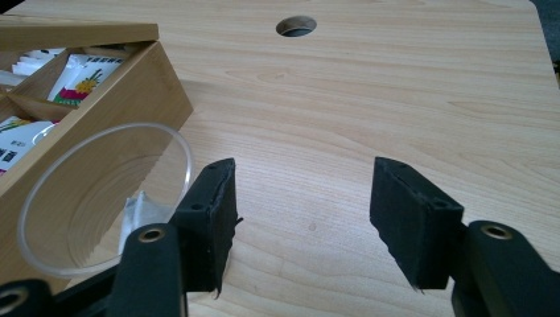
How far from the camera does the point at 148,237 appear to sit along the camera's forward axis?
2.57 inches

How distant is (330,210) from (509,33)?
0.269m

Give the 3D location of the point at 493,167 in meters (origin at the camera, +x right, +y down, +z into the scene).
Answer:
(0.151, 0.006, 0.202)

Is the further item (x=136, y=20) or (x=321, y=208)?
(x=136, y=20)

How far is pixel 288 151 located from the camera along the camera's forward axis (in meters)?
0.234

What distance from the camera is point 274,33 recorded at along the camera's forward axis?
348 mm

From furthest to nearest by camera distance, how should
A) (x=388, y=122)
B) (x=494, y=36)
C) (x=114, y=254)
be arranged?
1. (x=494, y=36)
2. (x=388, y=122)
3. (x=114, y=254)

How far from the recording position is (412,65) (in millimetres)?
278

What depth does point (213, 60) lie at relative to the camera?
1.081 feet

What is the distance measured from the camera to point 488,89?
0.247 metres

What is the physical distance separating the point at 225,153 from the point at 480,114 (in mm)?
211

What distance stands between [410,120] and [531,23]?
0.635 feet

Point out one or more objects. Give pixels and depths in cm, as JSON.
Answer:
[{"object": "tea bag", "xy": [141, 211], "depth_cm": 15.2}, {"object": "cup", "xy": [85, 198], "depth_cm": 17.5}]

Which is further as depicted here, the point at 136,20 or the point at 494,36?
the point at 136,20

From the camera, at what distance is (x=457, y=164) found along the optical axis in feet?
0.678

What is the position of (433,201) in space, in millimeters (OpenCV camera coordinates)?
(38, 11, 71)

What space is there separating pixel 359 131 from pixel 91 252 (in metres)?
0.221

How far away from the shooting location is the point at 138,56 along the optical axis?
21.2cm
